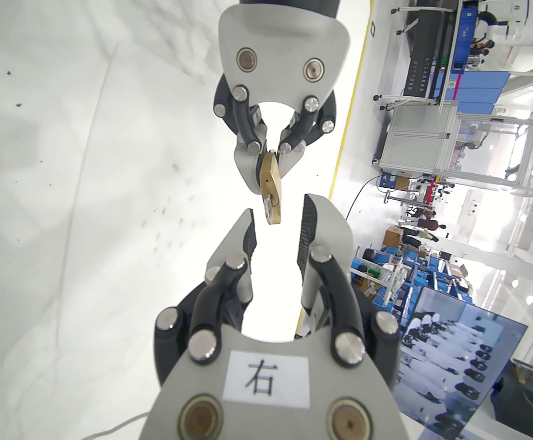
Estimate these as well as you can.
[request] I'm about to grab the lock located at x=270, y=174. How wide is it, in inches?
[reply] Best guess: 0.6 in.
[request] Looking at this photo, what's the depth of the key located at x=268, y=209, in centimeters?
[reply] I'd say 14.8 cm.
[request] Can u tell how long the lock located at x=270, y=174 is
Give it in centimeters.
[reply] 5.3 cm end to end.
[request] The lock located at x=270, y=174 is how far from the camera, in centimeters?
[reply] Somewhere near 13.5 cm.
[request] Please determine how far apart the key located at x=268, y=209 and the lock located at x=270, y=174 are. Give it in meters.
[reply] Somewhere around 0.027 m.
